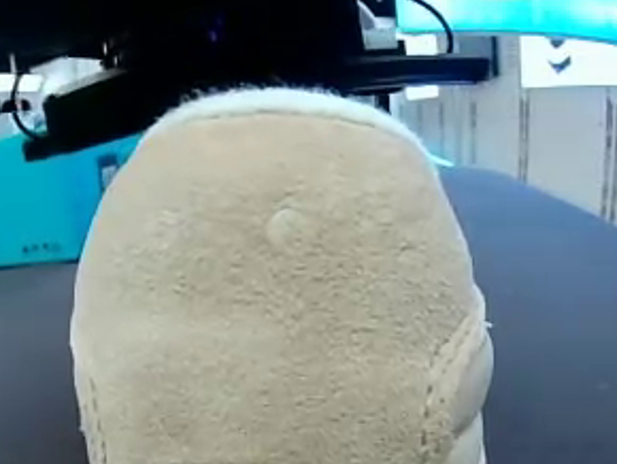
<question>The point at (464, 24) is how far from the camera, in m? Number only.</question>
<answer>1.358</answer>
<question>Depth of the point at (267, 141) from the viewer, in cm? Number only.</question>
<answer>6.4</answer>
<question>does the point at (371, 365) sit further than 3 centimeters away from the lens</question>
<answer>Yes</answer>
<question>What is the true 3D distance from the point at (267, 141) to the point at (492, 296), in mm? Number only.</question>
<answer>271</answer>
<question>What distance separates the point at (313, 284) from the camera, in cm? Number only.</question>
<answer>6.1</answer>
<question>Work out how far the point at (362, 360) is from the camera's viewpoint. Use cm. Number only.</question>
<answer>6.0</answer>
